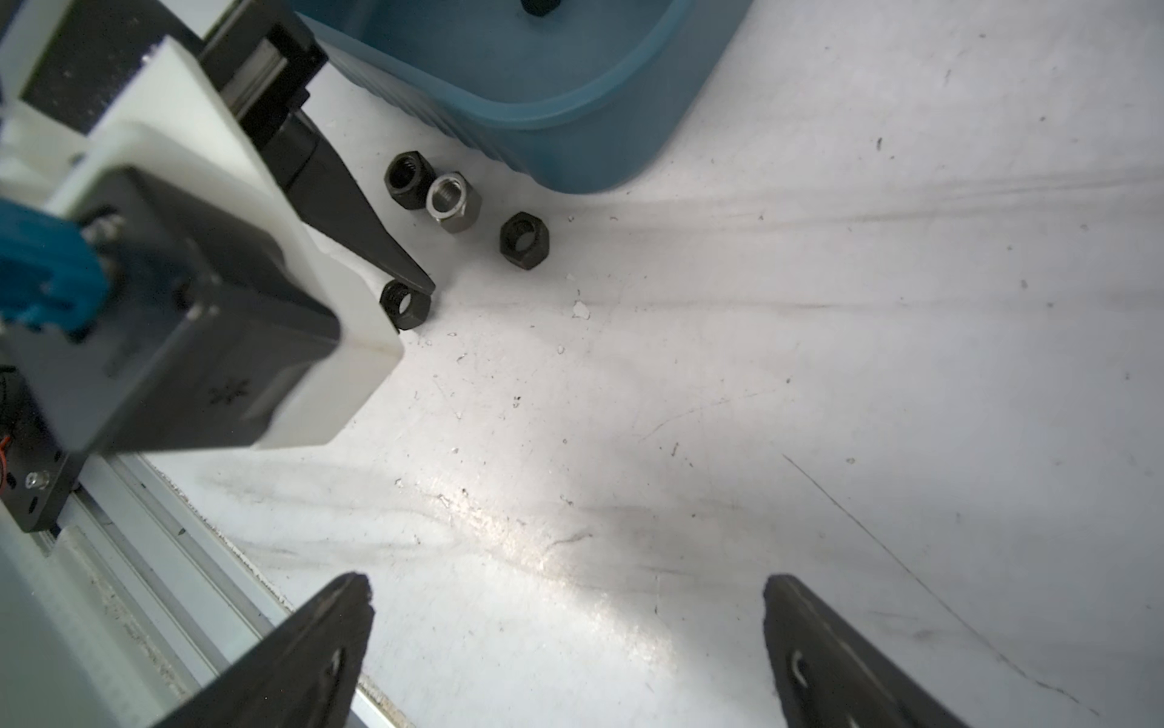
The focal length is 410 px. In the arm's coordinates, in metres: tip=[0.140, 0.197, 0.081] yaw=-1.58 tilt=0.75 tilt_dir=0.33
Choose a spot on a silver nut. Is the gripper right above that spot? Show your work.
Silver nut: at (454, 201)
Going straight down, the gripper lands at: (621, 546)
Gap right in the image ≈ -0.081 m
Gap up in the image ≈ 0.151 m
Image right, in the arm's axes = (cos(yaw), sin(yaw)) = (cos(-1.58), sin(-1.58)) = (-0.009, -1.000)
Image up, in the arm's axes = (-sin(yaw), cos(yaw)) = (1.000, -0.009)
Move = gap right * image right + gap up * image up = -0.081 * (-0.009, -1.000) + 0.151 * (1.000, -0.009) = (0.152, 0.080) m
Goal = tip + move = (0.140, 0.197) + (0.152, 0.080) = (0.292, 0.277) m
Distance to move = sqrt(0.152^2 + 0.080^2) = 0.172 m
Lined up (within 0.02 m)? 0.172 >= 0.02, so no
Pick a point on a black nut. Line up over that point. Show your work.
Black nut: at (523, 231)
Going straight down, the gripper lands at: (621, 546)
Gap right in the image ≈ -0.043 m
Gap up in the image ≈ 0.130 m
Image right, in the arm's axes = (cos(yaw), sin(yaw)) = (cos(-1.58), sin(-1.58)) = (-0.009, -1.000)
Image up, in the arm's axes = (-sin(yaw), cos(yaw)) = (1.000, -0.009)
Move = gap right * image right + gap up * image up = -0.043 * (-0.009, -1.000) + 0.130 * (1.000, -0.009) = (0.130, 0.042) m
Goal = tip + move = (0.140, 0.197) + (0.130, 0.042) = (0.270, 0.239) m
Distance to move = sqrt(0.130^2 + 0.042^2) = 0.137 m
Lined up before moving (within 0.02 m)? 0.137 >= 0.02, so no
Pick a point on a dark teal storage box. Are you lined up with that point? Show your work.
Dark teal storage box: at (503, 74)
Going straight down, the gripper lands at: (621, 546)
Gap right in the image ≈ -0.057 m
Gap up in the image ≈ 0.218 m
Image right, in the arm's axes = (cos(yaw), sin(yaw)) = (cos(-1.58), sin(-1.58)) = (-0.009, -1.000)
Image up, in the arm's axes = (-sin(yaw), cos(yaw)) = (1.000, -0.009)
Move = gap right * image right + gap up * image up = -0.057 * (-0.009, -1.000) + 0.218 * (1.000, -0.009) = (0.219, 0.055) m
Goal = tip + move = (0.140, 0.197) + (0.219, 0.055) = (0.359, 0.252) m
Distance to move = sqrt(0.219^2 + 0.055^2) = 0.226 m
Lined up (within 0.02 m)? 0.226 >= 0.02, so no
